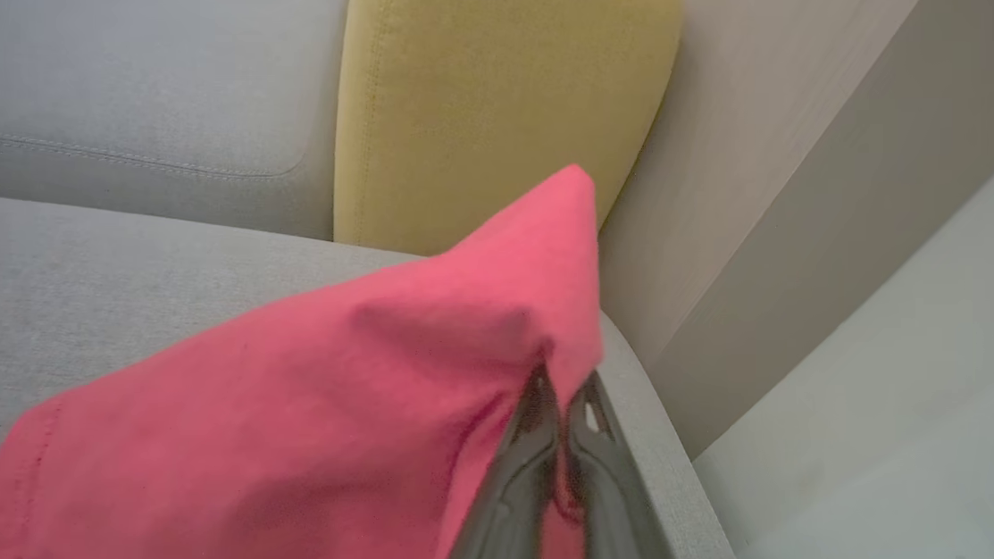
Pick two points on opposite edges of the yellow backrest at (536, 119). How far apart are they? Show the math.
Real size ≈ 31.7 cm
Endpoints: (338, 119), (652, 119)
Size in the image = 652 - 338 = 314 px
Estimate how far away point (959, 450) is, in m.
0.31
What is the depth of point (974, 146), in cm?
31.5
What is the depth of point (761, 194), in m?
0.38
